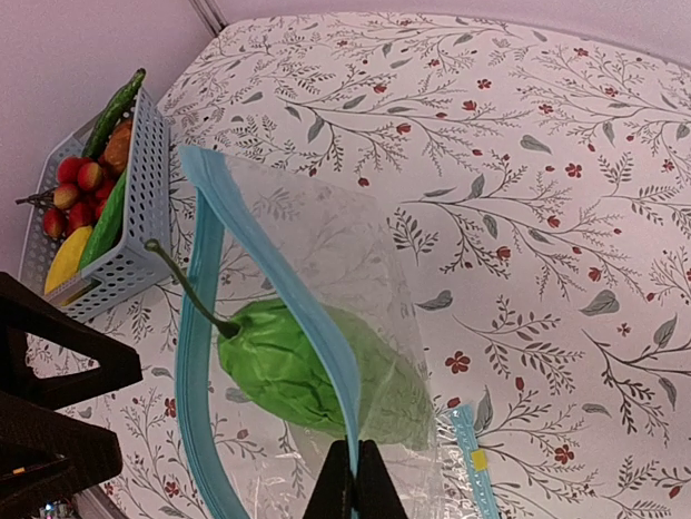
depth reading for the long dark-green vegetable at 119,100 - 41.5 cm.
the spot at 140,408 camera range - 31.6 cm.
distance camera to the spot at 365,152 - 36.5 cm.
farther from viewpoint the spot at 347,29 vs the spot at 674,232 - The spot at 347,29.
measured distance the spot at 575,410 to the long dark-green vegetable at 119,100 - 59.4 cm.
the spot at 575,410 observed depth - 21.8 cm.
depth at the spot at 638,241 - 24.9 cm.
